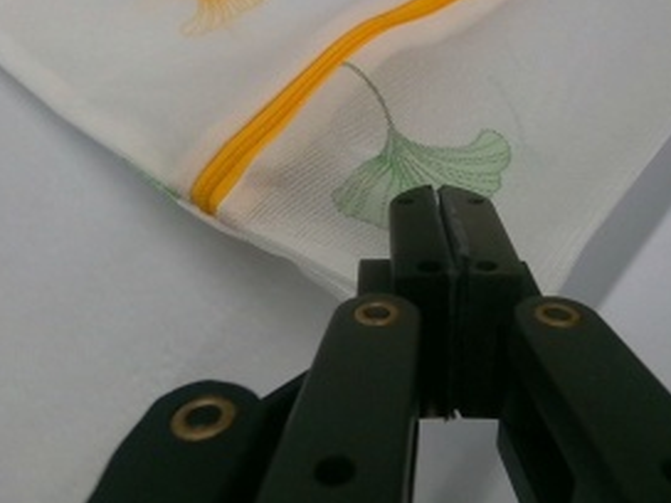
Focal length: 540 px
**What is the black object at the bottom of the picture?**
a robot gripper

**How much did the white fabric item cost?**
I can't tell its price from the photo.

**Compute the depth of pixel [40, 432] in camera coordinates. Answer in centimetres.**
14.6 cm

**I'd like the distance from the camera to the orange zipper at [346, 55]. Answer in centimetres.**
17.8 cm

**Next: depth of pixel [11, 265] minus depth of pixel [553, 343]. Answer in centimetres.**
10.1 cm

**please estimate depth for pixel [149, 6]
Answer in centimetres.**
20.0 cm

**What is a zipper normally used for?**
opening and closing fabric items

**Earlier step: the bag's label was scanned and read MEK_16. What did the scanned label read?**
The scanned label read MEK_16.

